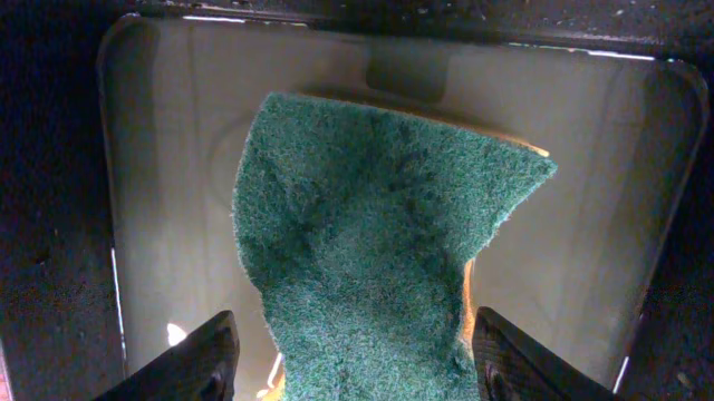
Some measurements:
From this vantage point, how far off is the point at column 175, row 127? Report lengths in cm. Tell me briefly. About 11.3 centimeters.
Depth of the point at column 656, row 277 from the viewer? Report lengths in cm. Answer in a sentence. The point at column 656, row 277 sits about 10.8 centimeters away.
How much distance lies between the point at column 288, row 305 and the point at column 656, row 277, point to point? Report lengths in cm. Tell me briefly. 10.9 centimeters or so.
Check which of the point at column 124, row 241 and the point at column 478, row 121 is farther from the camera. Tell me briefly. Looks like the point at column 124, row 241.
Does the point at column 396, row 279 or the point at column 567, row 216 sit farther from the camera? Answer in a sentence. I think the point at column 567, row 216.
Tell me how far into the scene the point at column 288, row 305 sits, measured from the camera. Report lengths in cm. Answer in a sentence. It's about 9.4 centimeters away.
how far is the point at column 567, row 216 from the point at column 478, row 121 in real life
Report lengths in cm. Tell me briefly. 4.0 centimeters or so.
